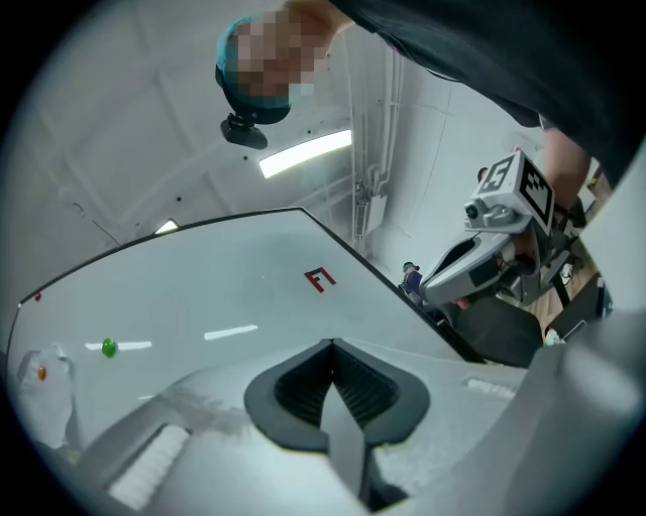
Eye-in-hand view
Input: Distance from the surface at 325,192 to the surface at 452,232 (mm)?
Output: Best guess: 2683mm.
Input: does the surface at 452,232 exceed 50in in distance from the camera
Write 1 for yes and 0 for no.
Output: 1
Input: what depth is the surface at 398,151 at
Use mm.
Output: About 2400mm from the camera.
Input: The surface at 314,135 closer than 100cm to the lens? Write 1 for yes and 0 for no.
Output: 0
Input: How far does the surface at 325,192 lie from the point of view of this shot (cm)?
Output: Roughly 282.2cm from the viewpoint.
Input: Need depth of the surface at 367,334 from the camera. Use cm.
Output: 24.4cm or so.
